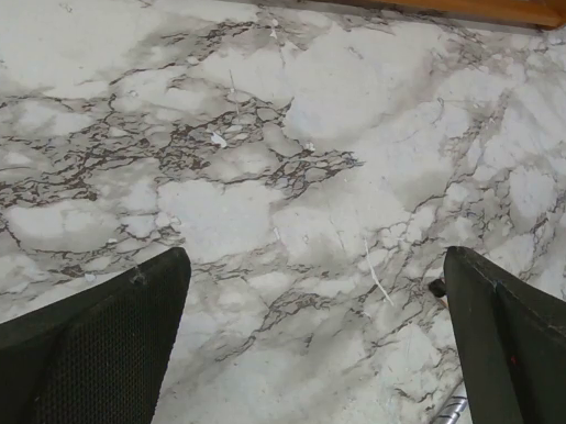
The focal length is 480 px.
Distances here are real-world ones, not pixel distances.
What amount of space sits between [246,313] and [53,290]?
0.082 meters

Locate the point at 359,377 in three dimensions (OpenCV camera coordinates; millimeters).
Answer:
(41, 86, 247)

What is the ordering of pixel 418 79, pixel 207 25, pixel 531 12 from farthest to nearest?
pixel 531 12 > pixel 418 79 > pixel 207 25

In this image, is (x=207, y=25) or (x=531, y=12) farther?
(x=531, y=12)

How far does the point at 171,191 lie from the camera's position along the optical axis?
0.233m

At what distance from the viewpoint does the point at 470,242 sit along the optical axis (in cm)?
31.6

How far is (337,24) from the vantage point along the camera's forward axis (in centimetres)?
32.0

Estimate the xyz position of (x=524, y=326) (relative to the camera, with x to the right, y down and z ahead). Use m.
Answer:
(0.045, 0.022, 0.085)

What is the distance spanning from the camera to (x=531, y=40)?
1.453 ft

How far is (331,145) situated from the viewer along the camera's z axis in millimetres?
285

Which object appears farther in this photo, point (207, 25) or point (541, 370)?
point (207, 25)

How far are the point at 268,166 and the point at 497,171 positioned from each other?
196mm

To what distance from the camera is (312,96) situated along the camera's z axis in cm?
29.1

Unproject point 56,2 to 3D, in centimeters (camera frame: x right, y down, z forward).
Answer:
(-10.6, -9.9, 23.5)

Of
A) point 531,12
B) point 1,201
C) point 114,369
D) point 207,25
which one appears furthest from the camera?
point 531,12

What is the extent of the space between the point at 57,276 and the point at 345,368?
0.141m

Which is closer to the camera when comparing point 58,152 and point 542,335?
point 542,335

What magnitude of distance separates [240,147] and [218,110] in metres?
0.023

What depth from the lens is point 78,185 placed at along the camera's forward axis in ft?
0.707

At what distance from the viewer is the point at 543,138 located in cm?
39.9

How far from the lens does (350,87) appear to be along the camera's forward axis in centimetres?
30.8

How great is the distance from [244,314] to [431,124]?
19.6 cm

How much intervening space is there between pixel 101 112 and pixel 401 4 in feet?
0.817
